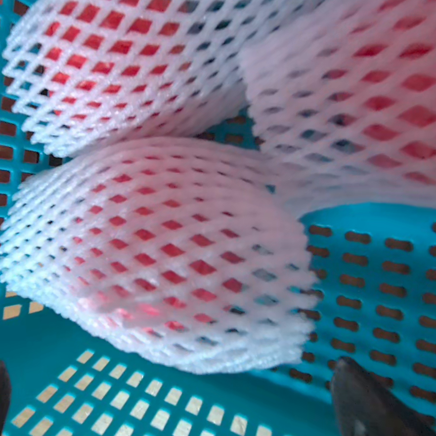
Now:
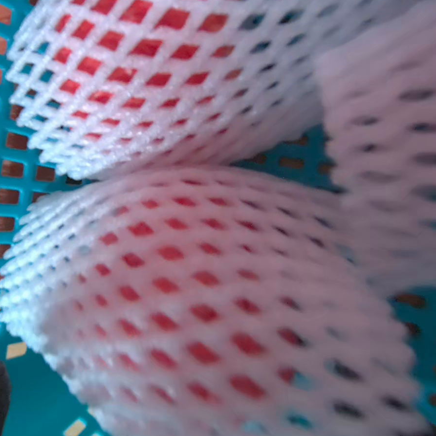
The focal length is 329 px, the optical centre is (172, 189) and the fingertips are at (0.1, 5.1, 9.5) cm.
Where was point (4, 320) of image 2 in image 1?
[5, 280]
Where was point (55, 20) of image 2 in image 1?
[46, 26]
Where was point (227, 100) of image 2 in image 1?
[182, 85]
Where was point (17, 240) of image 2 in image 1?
[12, 212]
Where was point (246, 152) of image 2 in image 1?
[197, 127]
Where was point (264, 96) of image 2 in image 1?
[208, 82]
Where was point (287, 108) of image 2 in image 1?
[225, 91]
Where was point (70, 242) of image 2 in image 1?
[65, 199]
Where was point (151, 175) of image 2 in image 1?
[128, 143]
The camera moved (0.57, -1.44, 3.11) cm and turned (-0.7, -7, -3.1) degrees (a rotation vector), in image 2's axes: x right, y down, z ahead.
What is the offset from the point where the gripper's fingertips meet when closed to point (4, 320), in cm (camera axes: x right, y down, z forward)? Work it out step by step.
Same point in image 1: (5, 280)
Lens distortion: small
Without the rotation = (5, 280) rotated by (0.7, 7, 3.1) degrees = (49, 263)
Parallax in y = 263 - 320 = -57 px
Pixels from centre = 263 - 189 = 74 px
Depth = (focal length * move down - pixels from centre * move ahead) / parallax = (329 * (-1.44) - 74 * 3.11) / (-57) = (-473.76 - 230.14) / (-57) = -703.9 / (-57) = 12.3 cm
Right of the camera ≈ -6.2 cm
Down from the camera ≈ 4.6 cm
From the fingertips = (right, down, depth) - fingertips = (-6.2, 4.6, 12.3) - (0.1, 5.1, 9.5) = (-6.3, -0.5, 2.8) cm
If I closed now, would that point be between the fingertips? no
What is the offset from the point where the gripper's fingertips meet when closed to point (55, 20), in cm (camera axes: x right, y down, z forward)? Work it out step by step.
Same point in image 1: (46, 26)
Lens distortion: small
Without the rotation = (46, 26) rotated by (0.7, 7, 3.1) degrees = (98, 22)
Parallax in x = 98 - 55 = 43 px
Pixels from centre = 98 - 172 = -74 px
Depth = (focal length * move right - pixels from centre * move ahead) / parallax = (329 * 0.57 - (-74) * 3.11) / 43 = (187.53 - (-230.14)) / 43 = 417.67 / 43 = 9.7 cm
Right of the camera ≈ -3.4 cm
Down from the camera ≈ -4.6 cm
From the fingertips = (right, down, depth) - fingertips = (-3.4, -4.6, 9.7) - (0.1, 5.1, 9.5) = (-3.5, -9.7, 0.2) cm
If I closed now, would that point be between the fingertips? no
